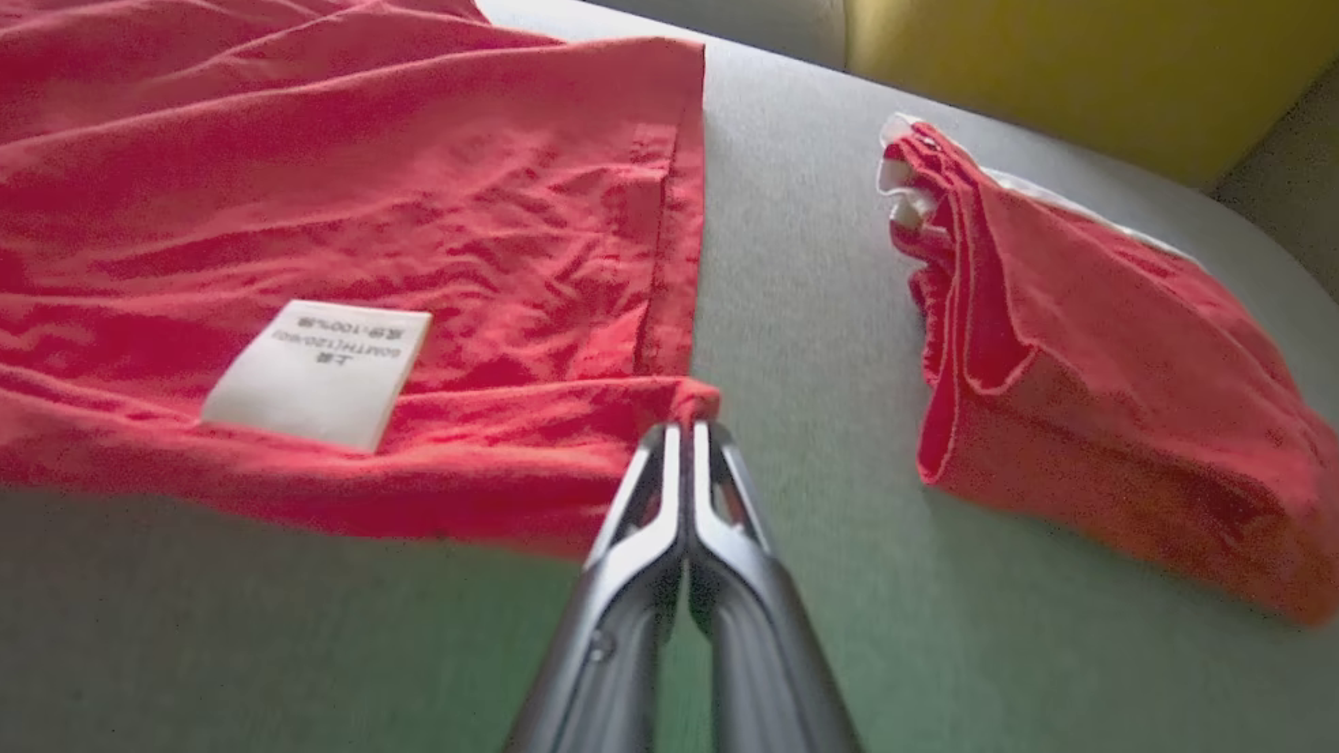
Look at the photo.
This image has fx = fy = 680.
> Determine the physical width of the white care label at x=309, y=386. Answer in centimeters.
~4.3 cm
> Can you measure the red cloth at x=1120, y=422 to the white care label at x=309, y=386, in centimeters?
~21.6 cm
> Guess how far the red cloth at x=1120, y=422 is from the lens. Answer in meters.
~0.187 m
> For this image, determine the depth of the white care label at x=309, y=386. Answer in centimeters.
~17.1 cm
